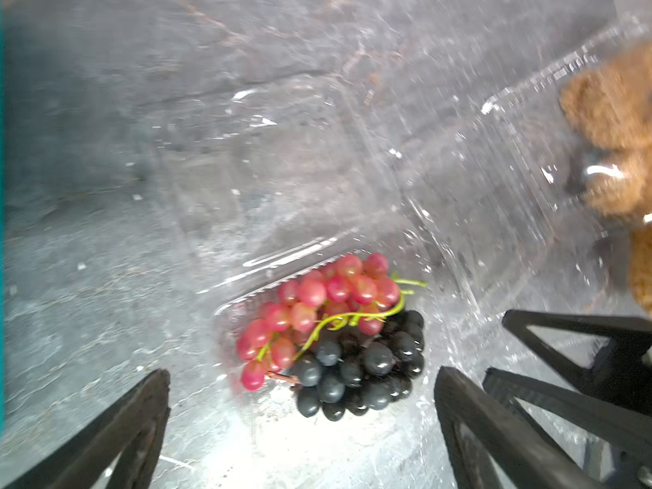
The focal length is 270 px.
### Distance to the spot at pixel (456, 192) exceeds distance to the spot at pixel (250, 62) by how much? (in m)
0.079 m

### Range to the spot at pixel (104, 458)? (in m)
0.063 m

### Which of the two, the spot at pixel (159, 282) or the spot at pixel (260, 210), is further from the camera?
the spot at pixel (260, 210)

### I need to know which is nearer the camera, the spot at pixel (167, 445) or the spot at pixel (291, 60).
the spot at pixel (167, 445)

